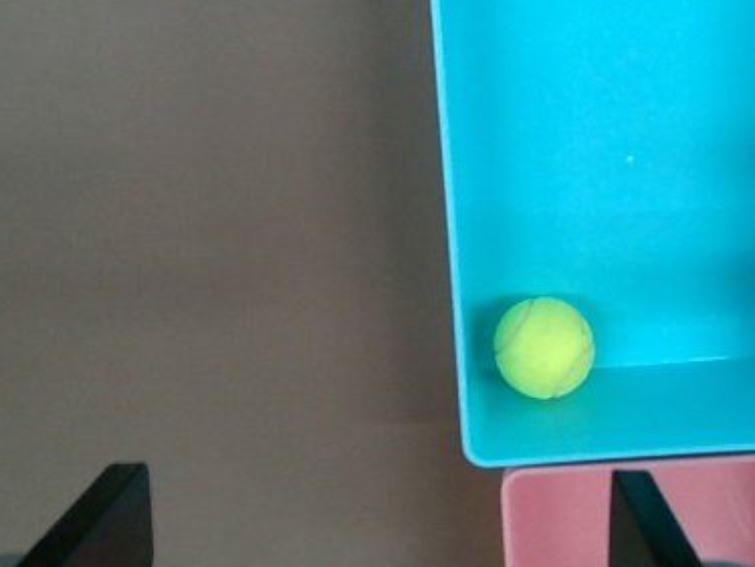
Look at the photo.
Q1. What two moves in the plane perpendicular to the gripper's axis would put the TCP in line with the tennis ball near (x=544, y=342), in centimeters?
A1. You'd move 8.0 centimeters to the right and 6.6 centimeters down.

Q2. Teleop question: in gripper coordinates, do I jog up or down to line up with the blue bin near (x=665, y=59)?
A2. For pointing at the blue bin near (x=665, y=59), the required vertical shift in the gripper's frame is up.

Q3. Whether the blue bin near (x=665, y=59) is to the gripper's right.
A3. Yes

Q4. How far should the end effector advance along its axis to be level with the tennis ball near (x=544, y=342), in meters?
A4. About 0.325 meters.

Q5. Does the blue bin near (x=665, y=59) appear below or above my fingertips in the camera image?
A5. The blue bin near (x=665, y=59) appears above the fingertips in the camera image.

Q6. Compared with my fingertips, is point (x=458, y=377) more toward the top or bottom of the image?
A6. Point (x=458, y=377) is nearer the top of the image than the fingertips.

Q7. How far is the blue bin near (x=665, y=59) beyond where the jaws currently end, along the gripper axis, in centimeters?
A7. Estimated 35.3 centimeters.

